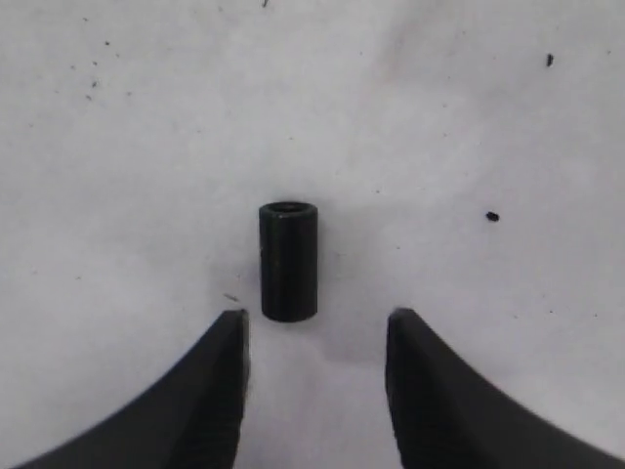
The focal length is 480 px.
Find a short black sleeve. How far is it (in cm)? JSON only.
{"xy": [288, 261], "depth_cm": 14.4}
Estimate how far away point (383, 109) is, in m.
0.15
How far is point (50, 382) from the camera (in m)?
0.17
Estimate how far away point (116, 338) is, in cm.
16.6
